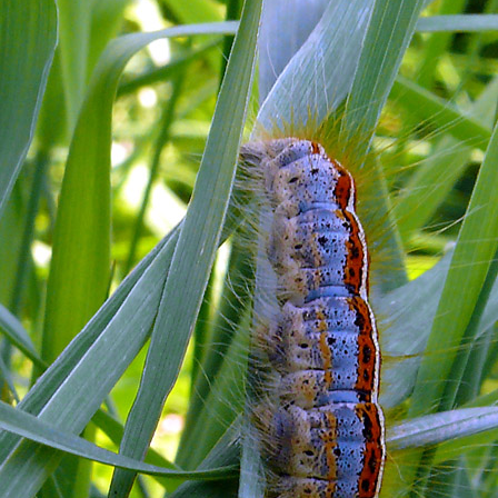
**Question:** If you stretched a string from the caterpillar body segment at 299,480 straight to the green grass blade at 89,200, how long would it be in centimetres? No need to be exact. Reply in plain English.
**Answer:** The distance from the caterpillar body segment at 299,480 to the green grass blade at 89,200 is 3 centimeters.

**Question:** The caterpillar body segment is how far from the camera in centimetres? No need to be exact. Reply in plain English.
**Answer:** Measured from the camera, the caterpillar body segment is 9 centimeters away.

**Question:** Work out how far the spot at pixel 341,35 is from the camera's viewpoint. (in centimetres) No need to be exact. Reply in plain English.
**Answer:** The camera is separated from the spot at pixel 341,35 by 10 centimeters.

**Question:** How far is the spot at pixel 317,175 located from the spot at pixel 341,35 in centimetres? No need to be exact. Reply in plain English.
**Answer:** The Euclidean distance from the spot at pixel 317,175 to the spot at pixel 341,35 measures 1 centimeter.

**Question:** Find the distance between the green grass blade at 89,200 and the camera. (in centimetres) No need to be exact. Reply in plain English.
**Answer:** The distance from the camera to the green grass blade at 89,200 is 9 centimeters.

**Question:** Say the depth of the spot at pixel 302,231. (in centimetres) No need to be exact. Reply in plain English.
**Answer:** The camera sees the spot at pixel 302,231 at a depth of 10 centimeters.

**Question:** Could you estimate how far the spot at pixel 279,241 is from the camera in centimetres? No need to be exact. Reply in plain English.
**Answer:** The estimated depth of the spot at pixel 279,241 from the camera is 10 centimeters.

